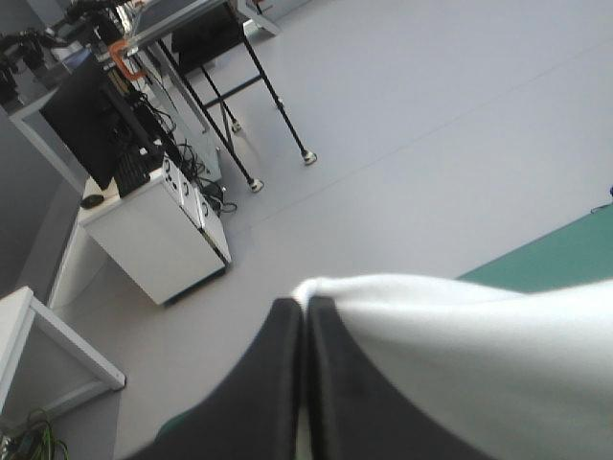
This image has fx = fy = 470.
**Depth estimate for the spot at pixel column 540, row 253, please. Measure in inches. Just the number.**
26.0

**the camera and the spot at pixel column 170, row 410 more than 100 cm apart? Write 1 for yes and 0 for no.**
1

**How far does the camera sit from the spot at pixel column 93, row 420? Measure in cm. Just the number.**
200.6

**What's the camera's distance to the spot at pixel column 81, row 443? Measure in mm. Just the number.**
1934

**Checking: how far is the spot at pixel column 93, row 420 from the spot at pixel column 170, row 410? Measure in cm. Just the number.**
41.1

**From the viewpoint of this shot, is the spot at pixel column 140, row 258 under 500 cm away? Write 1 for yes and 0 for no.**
1

